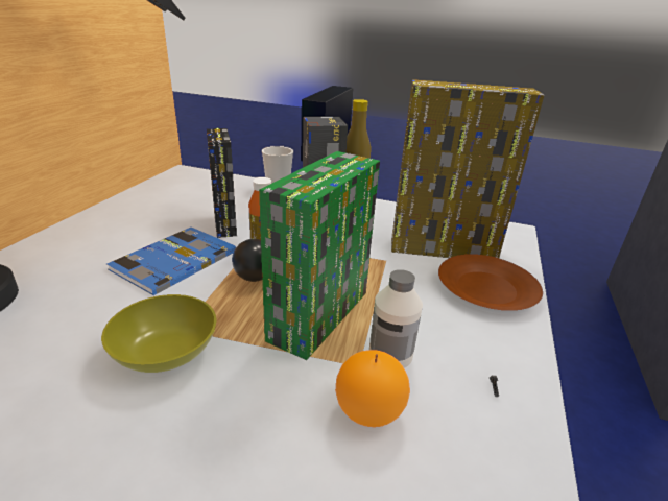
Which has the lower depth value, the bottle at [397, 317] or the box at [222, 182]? bottle
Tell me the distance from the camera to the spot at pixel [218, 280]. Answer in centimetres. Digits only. 71.0
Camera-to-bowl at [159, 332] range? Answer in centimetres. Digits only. 58.7
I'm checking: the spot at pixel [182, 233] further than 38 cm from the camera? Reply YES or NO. YES.
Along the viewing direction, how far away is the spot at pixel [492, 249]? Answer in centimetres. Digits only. 79.0
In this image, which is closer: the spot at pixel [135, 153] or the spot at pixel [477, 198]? spot at pixel [477, 198]
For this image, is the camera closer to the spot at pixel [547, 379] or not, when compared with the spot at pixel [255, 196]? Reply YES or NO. YES.
